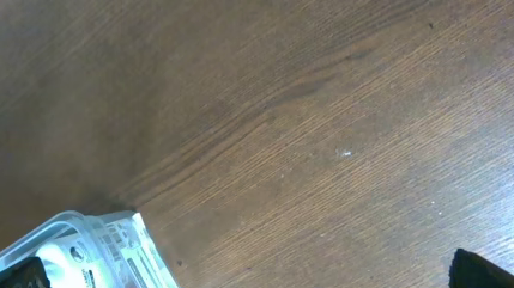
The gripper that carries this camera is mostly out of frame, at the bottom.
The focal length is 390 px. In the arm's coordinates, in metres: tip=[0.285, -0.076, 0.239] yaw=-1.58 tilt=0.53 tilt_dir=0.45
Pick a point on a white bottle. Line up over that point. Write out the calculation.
White bottle: at (71, 263)
Going straight down, the gripper lands at: (308, 190)
Error right in the picture ≈ -0.168 m
Error up in the picture ≈ -0.053 m
Picture right, in the arm's axes = (cos(yaw), sin(yaw)) = (cos(-1.58), sin(-1.58)) = (-0.009, -1.000)
Picture up, in the arm's axes = (-sin(yaw), cos(yaw)) = (1.000, -0.009)
Move = error right · picture right + error up · picture up = -0.168 · (-0.009, -1.000) + (-0.053) · (1.000, -0.009) = (-0.051, 0.168) m
Goal = tip + move = (0.285, -0.076) + (-0.051, 0.168) = (0.234, 0.092) m
Distance to move = √((-0.051)² + 0.168²) = 0.176 m
Lined up before the move (within 0.02 m)? 0.176 ≥ 0.02, so no
